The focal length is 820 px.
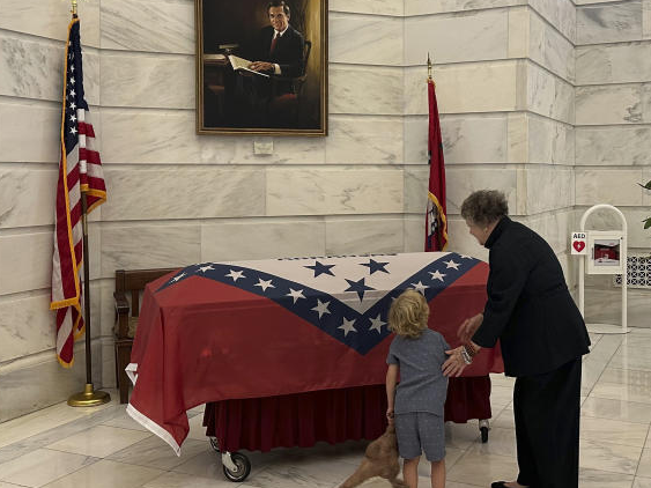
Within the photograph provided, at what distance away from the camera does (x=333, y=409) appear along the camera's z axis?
4.66 meters

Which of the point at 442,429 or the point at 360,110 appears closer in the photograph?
the point at 442,429

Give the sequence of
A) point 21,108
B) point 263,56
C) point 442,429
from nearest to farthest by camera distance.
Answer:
point 442,429 < point 21,108 < point 263,56

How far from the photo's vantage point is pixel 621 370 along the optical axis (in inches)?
266

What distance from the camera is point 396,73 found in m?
7.44

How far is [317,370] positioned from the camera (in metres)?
4.51

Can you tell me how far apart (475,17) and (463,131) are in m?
1.01

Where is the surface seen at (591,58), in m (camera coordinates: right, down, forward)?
(2.95, -2.06, 8.84)

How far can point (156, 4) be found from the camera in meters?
6.50

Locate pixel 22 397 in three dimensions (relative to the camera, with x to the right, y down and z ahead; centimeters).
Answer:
(-207, 104, 575)

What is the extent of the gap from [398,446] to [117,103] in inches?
151

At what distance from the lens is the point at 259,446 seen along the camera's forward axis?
4531 millimetres

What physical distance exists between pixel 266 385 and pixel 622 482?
1.96 metres

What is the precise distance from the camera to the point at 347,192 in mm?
7270

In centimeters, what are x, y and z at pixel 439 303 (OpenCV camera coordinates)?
(67, 35, 473)

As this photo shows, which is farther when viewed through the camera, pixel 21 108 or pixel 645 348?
pixel 645 348

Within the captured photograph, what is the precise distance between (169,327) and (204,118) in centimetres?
284

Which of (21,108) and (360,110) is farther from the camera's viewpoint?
(360,110)

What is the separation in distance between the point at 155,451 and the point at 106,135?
2.59 m

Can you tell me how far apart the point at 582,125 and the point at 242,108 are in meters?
4.16

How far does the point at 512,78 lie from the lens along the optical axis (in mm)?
6972

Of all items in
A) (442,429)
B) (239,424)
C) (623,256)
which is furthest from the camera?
(623,256)

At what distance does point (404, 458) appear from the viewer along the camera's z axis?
3824mm
